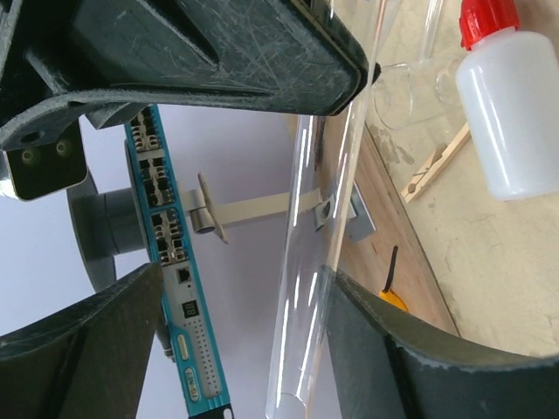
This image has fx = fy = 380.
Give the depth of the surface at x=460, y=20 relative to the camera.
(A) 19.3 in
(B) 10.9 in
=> B
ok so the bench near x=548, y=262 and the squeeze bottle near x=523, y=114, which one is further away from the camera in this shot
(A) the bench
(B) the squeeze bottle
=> A
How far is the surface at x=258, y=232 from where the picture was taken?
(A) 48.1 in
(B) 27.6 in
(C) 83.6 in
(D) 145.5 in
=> B
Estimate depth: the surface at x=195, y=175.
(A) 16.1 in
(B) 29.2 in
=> B
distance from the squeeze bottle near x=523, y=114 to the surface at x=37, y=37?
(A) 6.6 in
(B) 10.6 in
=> B
